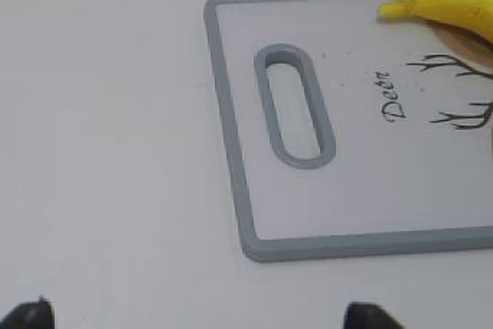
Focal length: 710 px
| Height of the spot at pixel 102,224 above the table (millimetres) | 0 |
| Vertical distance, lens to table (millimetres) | 331 |
